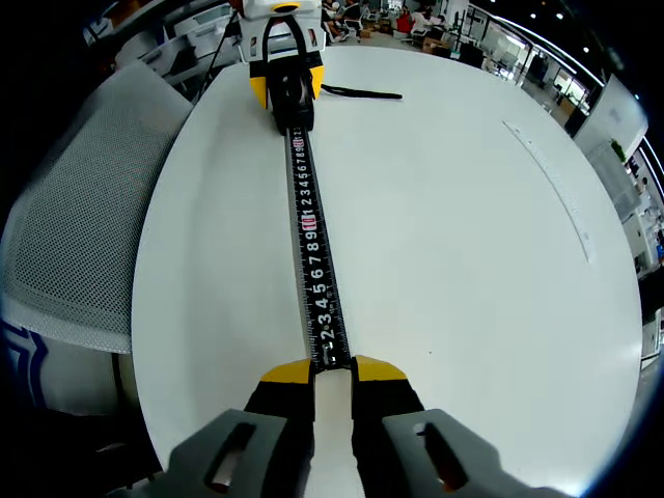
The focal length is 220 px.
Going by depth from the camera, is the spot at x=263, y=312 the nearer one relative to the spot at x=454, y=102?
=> Yes.
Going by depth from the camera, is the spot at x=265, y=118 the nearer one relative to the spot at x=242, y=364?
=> No.
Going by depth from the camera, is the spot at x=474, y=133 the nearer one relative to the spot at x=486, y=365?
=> No.
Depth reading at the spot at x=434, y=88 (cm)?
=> 29.1 centimetres.
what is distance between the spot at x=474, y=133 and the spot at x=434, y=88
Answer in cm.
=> 14.9 centimetres.
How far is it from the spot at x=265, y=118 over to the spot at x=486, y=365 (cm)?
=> 35.5 centimetres.
